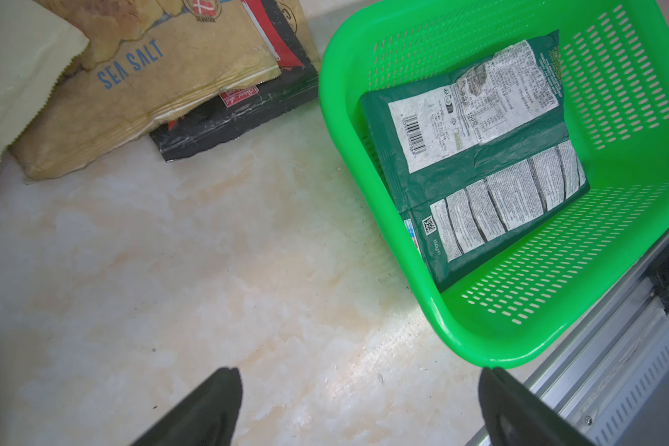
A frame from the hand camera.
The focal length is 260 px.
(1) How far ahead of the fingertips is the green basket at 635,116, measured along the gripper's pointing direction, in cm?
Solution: 25.5
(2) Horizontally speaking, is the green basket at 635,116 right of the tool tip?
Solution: yes
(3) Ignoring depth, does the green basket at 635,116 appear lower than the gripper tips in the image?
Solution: no
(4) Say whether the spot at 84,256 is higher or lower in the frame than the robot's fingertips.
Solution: higher
